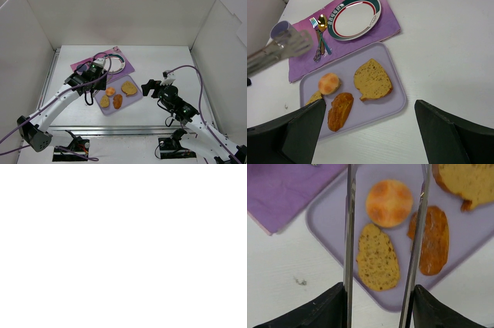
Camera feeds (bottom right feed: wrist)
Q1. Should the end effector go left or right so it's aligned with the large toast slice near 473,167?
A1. Looks like right.

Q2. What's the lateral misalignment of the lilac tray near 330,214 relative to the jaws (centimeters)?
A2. 8.0 centimeters to the left to line up with the lilac tray near 330,214.

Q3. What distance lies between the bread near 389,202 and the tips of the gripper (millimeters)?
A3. 177 millimeters away.

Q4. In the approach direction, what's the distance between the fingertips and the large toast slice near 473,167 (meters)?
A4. The large toast slice near 473,167 is 0.219 meters ahead.

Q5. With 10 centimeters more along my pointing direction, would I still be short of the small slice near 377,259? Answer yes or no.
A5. yes

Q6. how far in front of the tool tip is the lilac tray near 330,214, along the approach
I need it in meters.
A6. About 0.182 meters along the axis.

